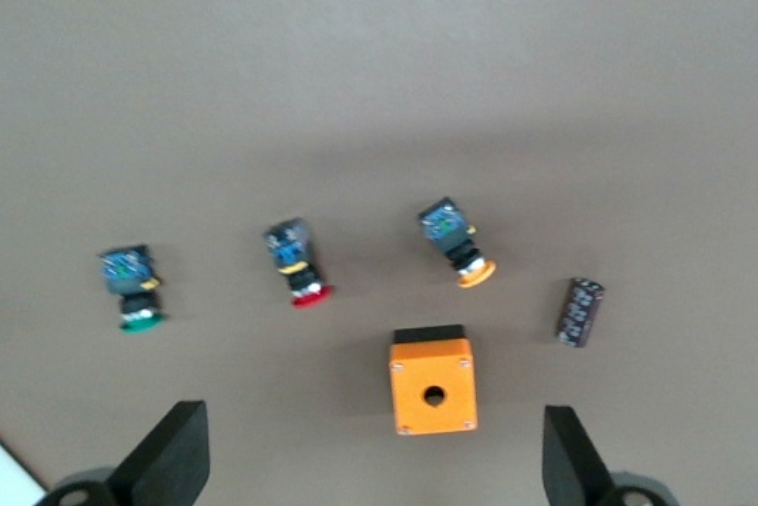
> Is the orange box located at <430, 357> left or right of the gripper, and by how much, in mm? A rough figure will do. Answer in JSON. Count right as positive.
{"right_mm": 25}
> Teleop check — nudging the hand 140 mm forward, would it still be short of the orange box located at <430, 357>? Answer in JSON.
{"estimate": true}
